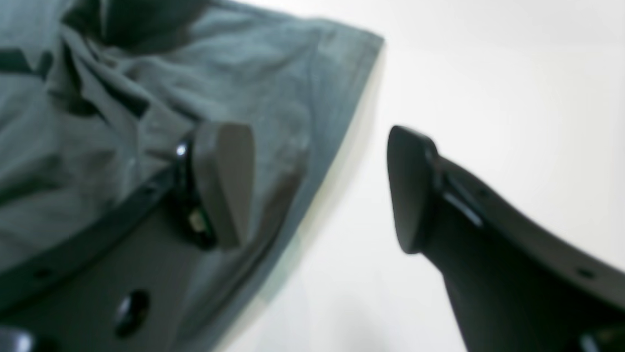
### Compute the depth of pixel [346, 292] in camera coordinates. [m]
0.177 m, roughly.

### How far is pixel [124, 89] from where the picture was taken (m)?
It's 0.190 m away.

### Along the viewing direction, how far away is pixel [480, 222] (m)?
0.067 m.

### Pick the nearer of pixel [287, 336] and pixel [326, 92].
Pixel [287, 336], I think.

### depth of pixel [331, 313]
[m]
Looks like 0.175 m.

